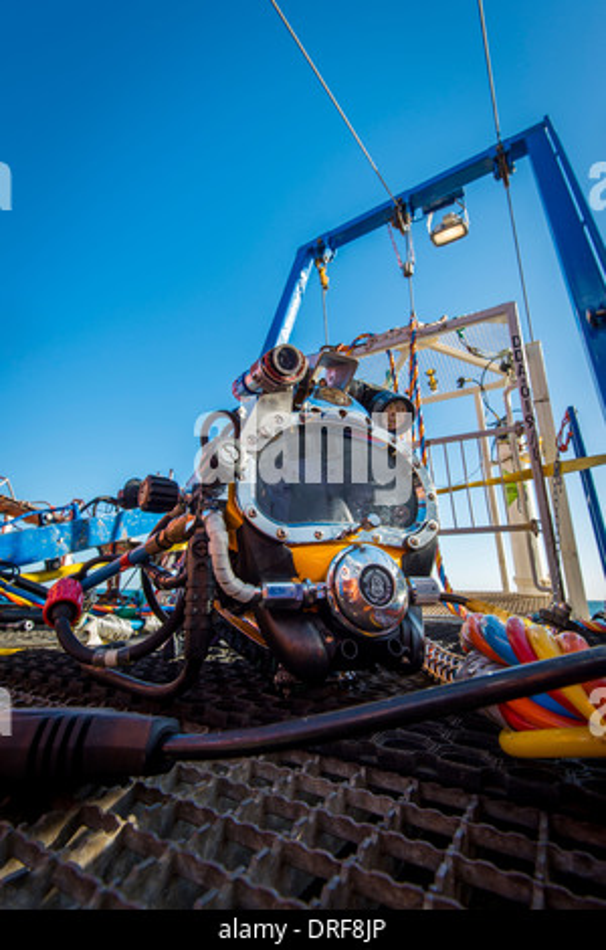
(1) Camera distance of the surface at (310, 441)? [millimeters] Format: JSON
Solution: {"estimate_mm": 792}
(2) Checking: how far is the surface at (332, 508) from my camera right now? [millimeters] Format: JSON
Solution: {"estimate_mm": 800}
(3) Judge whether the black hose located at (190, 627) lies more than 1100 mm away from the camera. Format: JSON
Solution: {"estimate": false}
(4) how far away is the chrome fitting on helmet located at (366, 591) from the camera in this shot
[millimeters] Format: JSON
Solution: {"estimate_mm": 609}
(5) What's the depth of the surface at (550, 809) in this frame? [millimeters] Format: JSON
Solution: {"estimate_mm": 440}
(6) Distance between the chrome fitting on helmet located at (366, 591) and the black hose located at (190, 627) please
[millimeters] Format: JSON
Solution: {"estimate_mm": 210}
